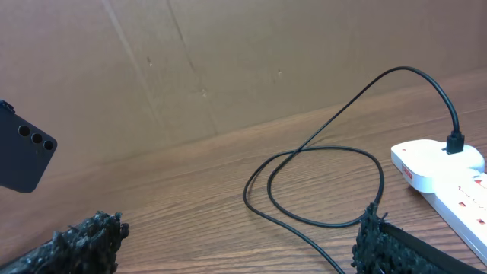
If the gripper moved sideways into the black plug, which side of the gripper, left or right, would trail behind the contact, as the camera sees it? -> left
In the unaltered camera image, is the white adapter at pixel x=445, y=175 to the left or right of the gripper? -> right
